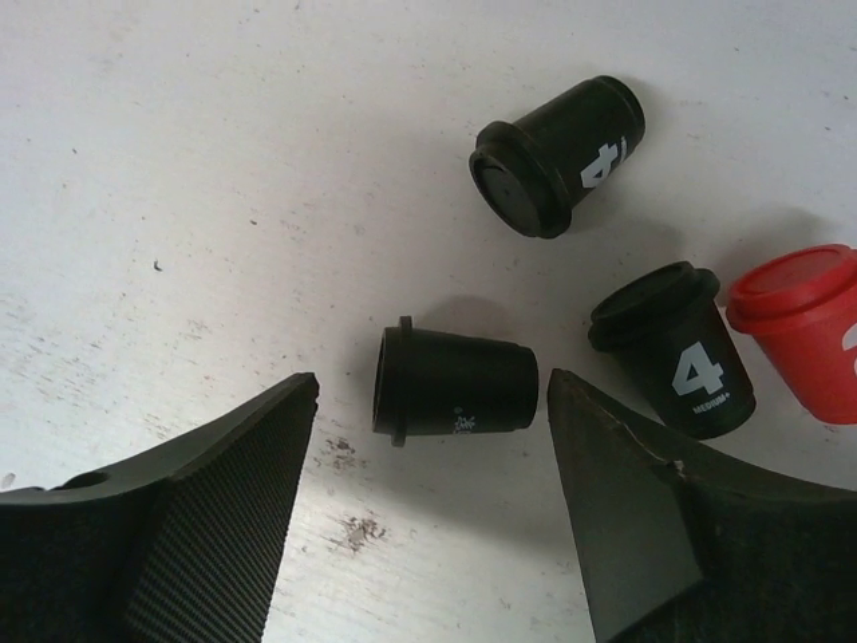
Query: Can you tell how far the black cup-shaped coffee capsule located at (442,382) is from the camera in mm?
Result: Around 137 mm.
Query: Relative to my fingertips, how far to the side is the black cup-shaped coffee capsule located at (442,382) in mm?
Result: About 8 mm to the right.
